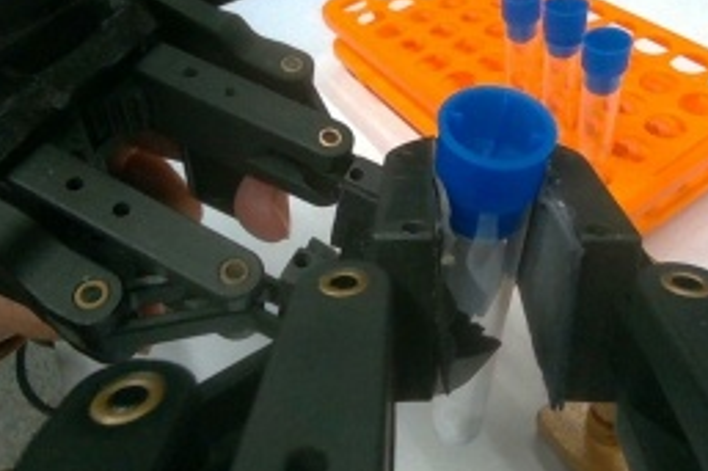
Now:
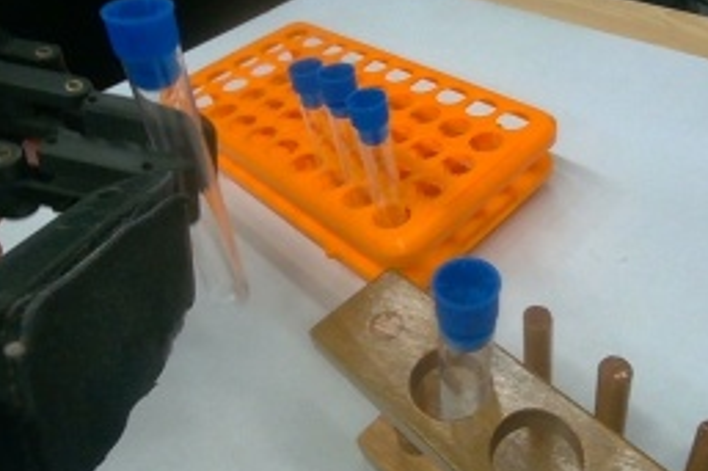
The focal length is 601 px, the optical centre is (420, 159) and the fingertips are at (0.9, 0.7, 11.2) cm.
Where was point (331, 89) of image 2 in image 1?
[560, 23]
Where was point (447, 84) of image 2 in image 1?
[647, 31]
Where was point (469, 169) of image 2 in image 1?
[678, 133]
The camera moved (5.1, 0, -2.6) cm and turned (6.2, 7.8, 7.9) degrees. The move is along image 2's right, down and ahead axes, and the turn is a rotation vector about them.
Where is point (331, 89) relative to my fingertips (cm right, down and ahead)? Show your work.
Same point in image 1: (560, 23)
Lens distortion: small
Without the rotation = (560, 23) rotated by (-6.2, -7.8, -7.9) degrees = (460, 80)
Disparity in x = 460 - 331 = 129 px
Pixels from centre = 460 - 420 = 40 px
Depth = (focal length * move right - pixels from centre * move ahead) / disparity = (601 * 5.1 - 40 * (-2.6)) / 129 = (3065.1 - (-104)) / 129 = 3169.1 / 129 = 24.6 cm
Right of the camera = (x - centre x) * depth / focal length = (331 - 420) * 24.6 / 601 = -3.6 cm
Down from the camera = (y - centre y) * depth / focal length = (89 - 159) * 24.6 / 601 = -2.9 cm
From the fingertips = (right, down, depth) - fingertips = (-3.6, -2.9, 24.6) - (0.9, 0.7, 11.2) = (-4.5, -3.6, 13.4) cm
Would the fingertips close on that exact spot? no
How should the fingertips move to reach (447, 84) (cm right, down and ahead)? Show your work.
Same point in image 1: (647, 31)
Lens distortion: small
Without the rotation = (647, 31) rotated by (-6.2, -7.8, -7.9) degrees = (540, 78)
Disparity in x = 540 - 447 = 93 px
Pixels from centre = 540 - 420 = 120 px
Depth = (focal length * move right - pixels from centre * move ahead) / disparity = (601 * 5.1 - 120 * (-2.6)) / 93 = (3065.1 - (-312)) / 93 = 3377.1 / 93 = 36.3 cm
Right of the camera = (x - centre x) * depth / focal length = (447 - 420) * 36.3 / 601 = 1.6 cm
Down from the camera = (y - centre y) * depth / focal length = (84 - 159) * 36.3 / 601 = -4.5 cm
From the fingertips = (right, down, depth) - fingertips = (1.6, -4.5, 36.3) - (0.9, 0.7, 11.2) = (0.7, -5.2, 25.1) cm
Would the fingertips close on that exact spot? no
